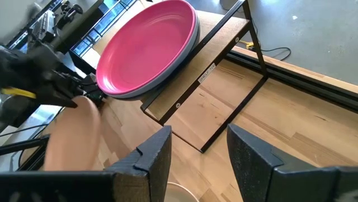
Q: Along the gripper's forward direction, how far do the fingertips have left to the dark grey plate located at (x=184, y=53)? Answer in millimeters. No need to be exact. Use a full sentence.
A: The approach-axis offset between the TCP and the dark grey plate located at (x=184, y=53) is 150 mm.
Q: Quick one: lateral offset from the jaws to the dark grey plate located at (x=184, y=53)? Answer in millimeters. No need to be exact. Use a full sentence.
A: The left-right offset of the dark grey plate located at (x=184, y=53) with respect to the end effector is 8 mm left.
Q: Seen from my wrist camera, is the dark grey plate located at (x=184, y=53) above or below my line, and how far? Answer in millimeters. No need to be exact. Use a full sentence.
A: In the wrist view, the vertical jog that puts the tool tip in line with the dark grey plate located at (x=184, y=53) is 31 mm up.
